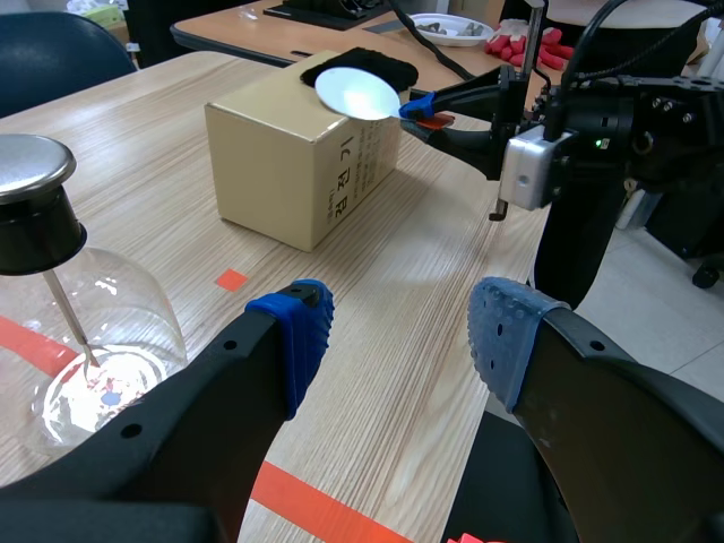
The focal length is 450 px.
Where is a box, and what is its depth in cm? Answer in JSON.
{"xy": [300, 160], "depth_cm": 30.8}
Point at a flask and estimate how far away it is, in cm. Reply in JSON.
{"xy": [84, 339], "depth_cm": 18.7}
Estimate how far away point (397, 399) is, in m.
0.269
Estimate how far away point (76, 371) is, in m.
0.191
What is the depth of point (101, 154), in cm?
44.8
